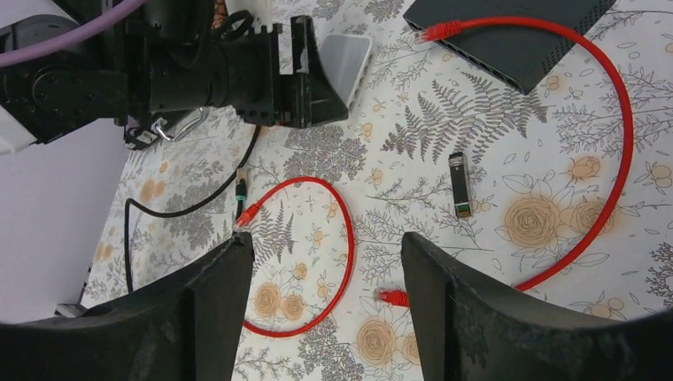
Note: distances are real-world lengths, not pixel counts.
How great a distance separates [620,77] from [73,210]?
886 millimetres

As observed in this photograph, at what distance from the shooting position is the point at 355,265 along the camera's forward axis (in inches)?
15.30

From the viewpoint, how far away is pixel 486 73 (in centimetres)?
36.6

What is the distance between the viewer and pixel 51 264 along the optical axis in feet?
2.404

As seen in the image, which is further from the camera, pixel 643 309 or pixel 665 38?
pixel 665 38

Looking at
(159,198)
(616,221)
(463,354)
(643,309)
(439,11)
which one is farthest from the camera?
(159,198)

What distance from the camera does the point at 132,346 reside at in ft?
0.194

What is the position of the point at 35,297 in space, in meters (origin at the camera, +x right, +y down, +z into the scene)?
(-0.579, 0.206, 0.716)

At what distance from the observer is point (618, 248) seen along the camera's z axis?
10.69 inches

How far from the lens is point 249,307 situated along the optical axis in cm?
45.5

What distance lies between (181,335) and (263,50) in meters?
0.309

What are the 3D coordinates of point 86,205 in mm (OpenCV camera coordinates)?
(-517, 30, 774)

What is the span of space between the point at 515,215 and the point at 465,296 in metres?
0.260

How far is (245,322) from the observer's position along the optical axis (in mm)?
447

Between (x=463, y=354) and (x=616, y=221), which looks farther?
(x=616, y=221)

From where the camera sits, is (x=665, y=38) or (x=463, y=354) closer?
(x=463, y=354)

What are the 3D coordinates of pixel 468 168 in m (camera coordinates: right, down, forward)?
(0.120, -0.020, 0.350)

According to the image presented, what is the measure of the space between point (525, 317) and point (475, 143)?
307 millimetres

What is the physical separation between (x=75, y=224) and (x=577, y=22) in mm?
878

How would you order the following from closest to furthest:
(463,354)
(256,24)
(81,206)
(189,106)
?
(463,354)
(189,106)
(256,24)
(81,206)

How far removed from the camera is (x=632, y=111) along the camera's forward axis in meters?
0.290

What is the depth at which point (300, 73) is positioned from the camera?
347mm

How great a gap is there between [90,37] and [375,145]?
27.0 centimetres
